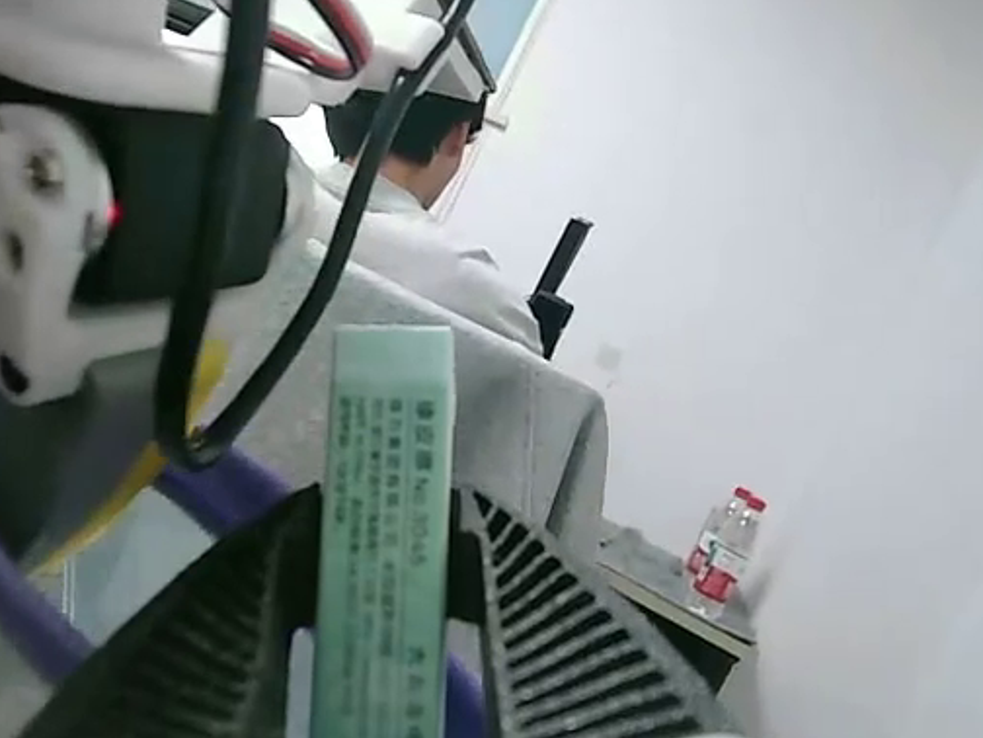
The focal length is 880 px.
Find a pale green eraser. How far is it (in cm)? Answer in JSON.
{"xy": [379, 684], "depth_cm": 12.0}
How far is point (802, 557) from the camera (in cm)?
184.5
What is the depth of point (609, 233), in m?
2.14
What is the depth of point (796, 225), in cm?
205.6
